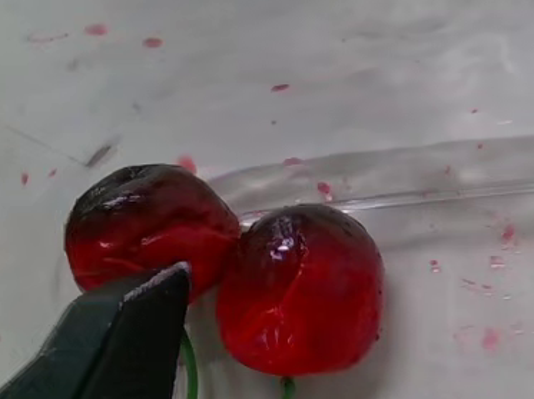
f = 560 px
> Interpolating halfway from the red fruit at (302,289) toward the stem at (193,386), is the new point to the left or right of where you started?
left
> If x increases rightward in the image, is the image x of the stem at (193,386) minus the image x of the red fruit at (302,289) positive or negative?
negative
